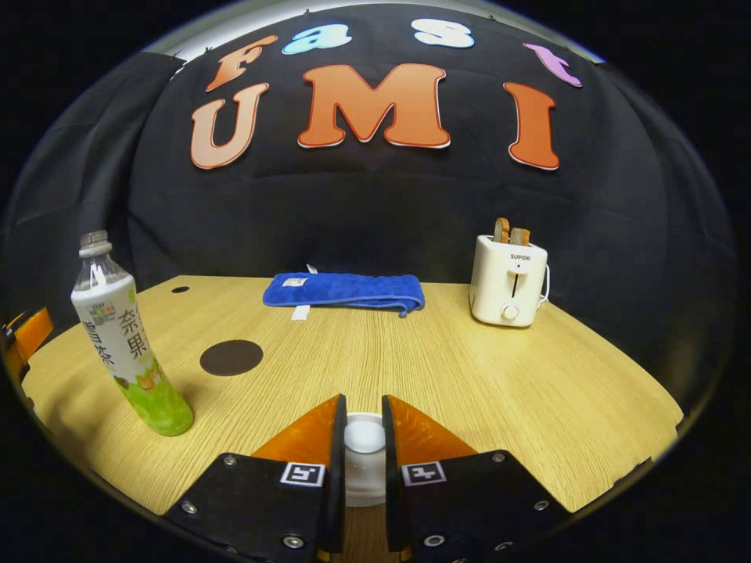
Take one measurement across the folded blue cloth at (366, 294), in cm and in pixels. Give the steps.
Actual size ≈ 36.7 cm
Edges: (264, 291), (424, 296)
Size in the image = √((424 - 264)² + (296 - 291)²) = 160 px
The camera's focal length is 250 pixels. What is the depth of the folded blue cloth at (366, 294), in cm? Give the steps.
Depth = focal length · actual size / size in the image = 250 · 36.7 / 160 = 57.3 cm
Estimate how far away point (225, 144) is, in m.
0.526
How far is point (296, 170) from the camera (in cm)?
57.4
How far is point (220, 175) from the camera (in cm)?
58.2
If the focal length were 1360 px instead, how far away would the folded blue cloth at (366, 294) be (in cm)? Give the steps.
Depth = focal length · actual size / size in the image = 1360 · 36.7 / 160 = 312.0 cm
